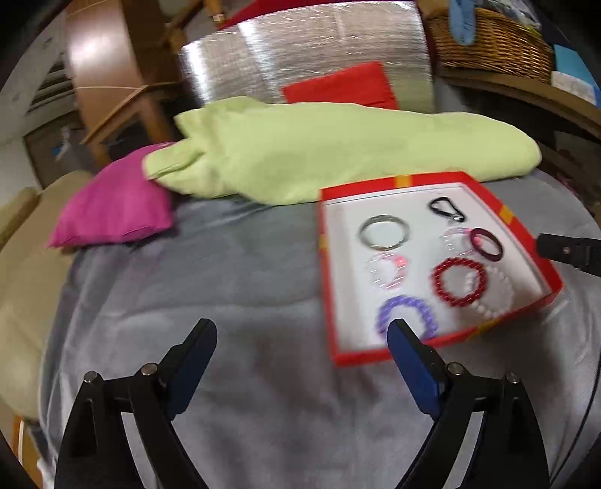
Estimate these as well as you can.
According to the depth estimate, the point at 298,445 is 140 mm from the camera.
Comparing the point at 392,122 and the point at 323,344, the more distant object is the point at 392,122.
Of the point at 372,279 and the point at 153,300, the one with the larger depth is the point at 153,300.
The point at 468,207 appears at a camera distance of 275 mm.
